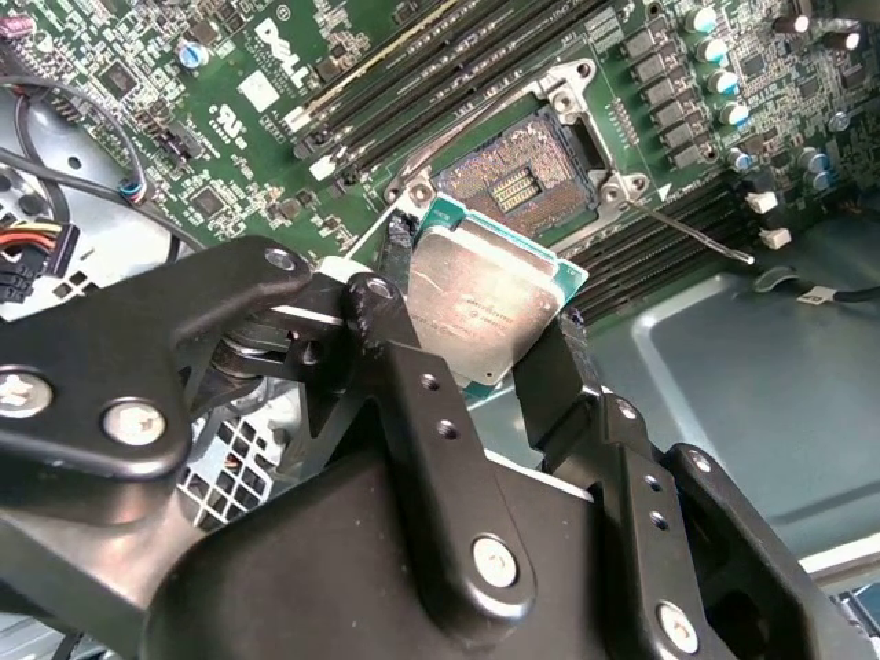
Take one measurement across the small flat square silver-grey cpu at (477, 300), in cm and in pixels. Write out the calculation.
True span: about 4.0 cm
Edges: (410, 263), (538, 335)
Span in pixels = sqrt((538 - 410)^2 + (335 - 263)^2) = 147 px
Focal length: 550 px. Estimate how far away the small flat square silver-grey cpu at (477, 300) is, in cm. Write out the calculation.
Distance = focal length * true span / span in pixels = 550 * 4.0 / 147 = 15.0 cm
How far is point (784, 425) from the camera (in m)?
0.196
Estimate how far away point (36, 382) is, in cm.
6.1
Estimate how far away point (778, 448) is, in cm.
19.1
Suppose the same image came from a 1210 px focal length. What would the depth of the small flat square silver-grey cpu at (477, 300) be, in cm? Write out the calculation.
Distance = focal length * true span / span in pixels = 1210 * 4.0 / 147 = 32.9 cm
